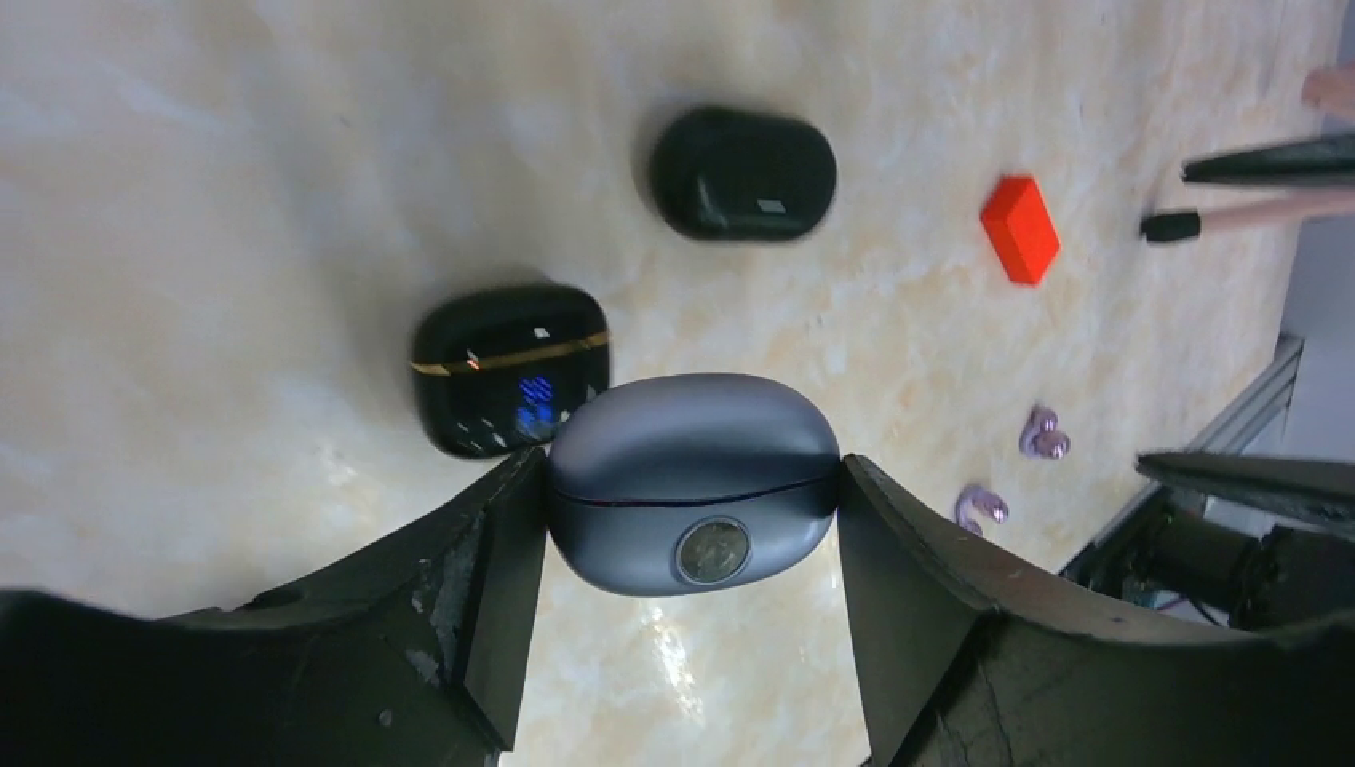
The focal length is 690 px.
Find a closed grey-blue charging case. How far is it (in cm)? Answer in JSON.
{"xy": [695, 481], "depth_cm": 13.2}
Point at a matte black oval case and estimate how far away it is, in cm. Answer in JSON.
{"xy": [742, 173], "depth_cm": 19.7}
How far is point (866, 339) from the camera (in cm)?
28.6
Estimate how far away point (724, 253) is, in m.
0.231
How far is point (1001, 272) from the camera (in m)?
0.332
